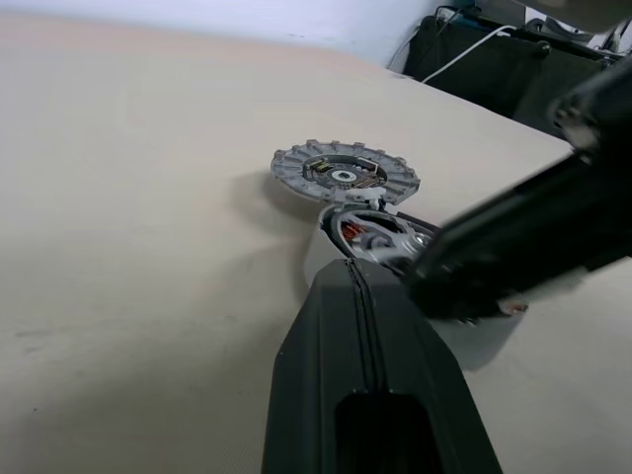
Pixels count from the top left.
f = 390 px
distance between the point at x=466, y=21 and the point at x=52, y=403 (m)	1.114
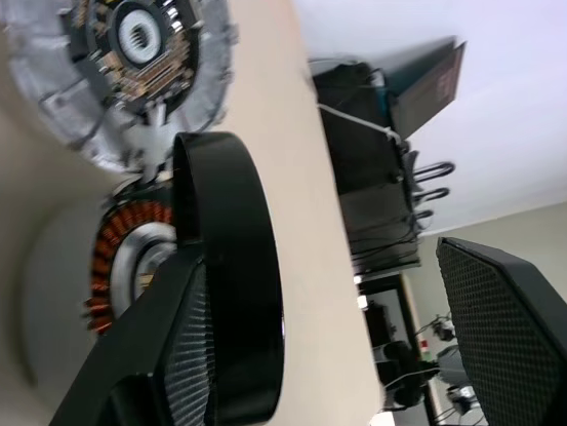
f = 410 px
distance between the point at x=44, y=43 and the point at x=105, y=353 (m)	0.091
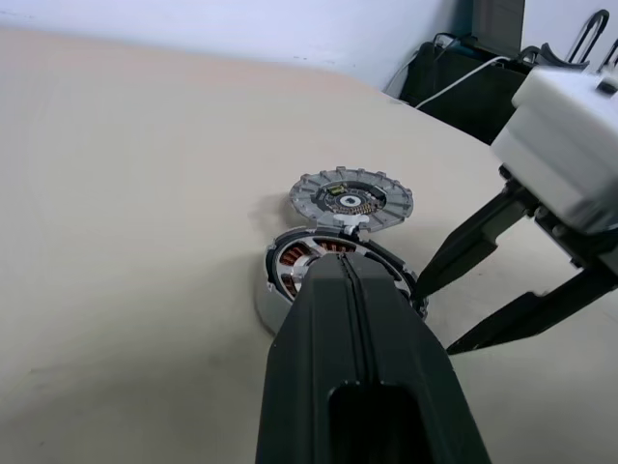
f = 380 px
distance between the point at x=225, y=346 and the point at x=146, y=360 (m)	0.036
